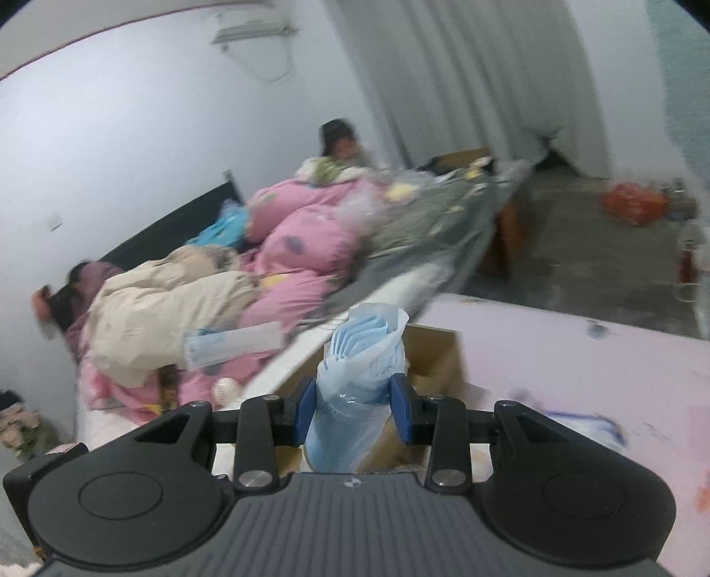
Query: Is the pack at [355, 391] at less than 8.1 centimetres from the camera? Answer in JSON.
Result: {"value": false}
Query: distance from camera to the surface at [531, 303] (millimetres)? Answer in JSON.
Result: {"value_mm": 1272}
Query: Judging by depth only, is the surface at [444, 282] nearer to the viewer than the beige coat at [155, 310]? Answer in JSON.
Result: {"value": false}
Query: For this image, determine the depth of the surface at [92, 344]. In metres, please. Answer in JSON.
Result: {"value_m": 0.663}
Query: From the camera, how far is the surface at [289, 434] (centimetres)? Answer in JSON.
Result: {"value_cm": 8.8}
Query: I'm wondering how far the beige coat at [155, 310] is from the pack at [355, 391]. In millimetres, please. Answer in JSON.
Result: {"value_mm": 647}
